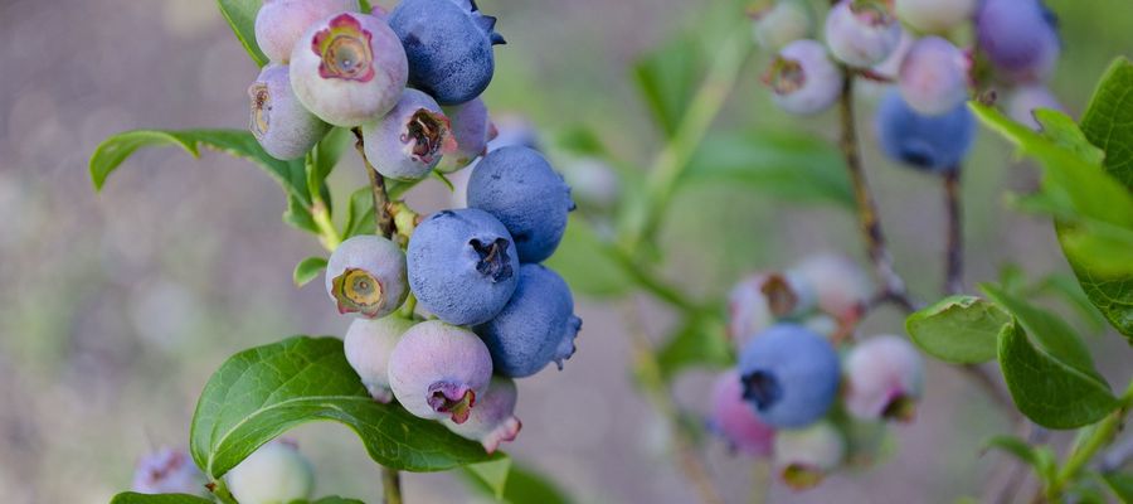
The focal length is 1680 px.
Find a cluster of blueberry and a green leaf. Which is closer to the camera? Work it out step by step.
Cluster of blueberry: pixel (811, 371), depth ≈ 25.5 cm
Green leaf: pixel (304, 400), depth ≈ 20.6 cm
Depths: 20.6 < 25.5
Answer: green leaf
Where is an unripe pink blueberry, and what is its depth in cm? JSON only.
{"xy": [349, 68], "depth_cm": 18.6}
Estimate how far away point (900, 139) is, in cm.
28.0
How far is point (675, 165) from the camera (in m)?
0.336
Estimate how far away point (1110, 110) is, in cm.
19.7
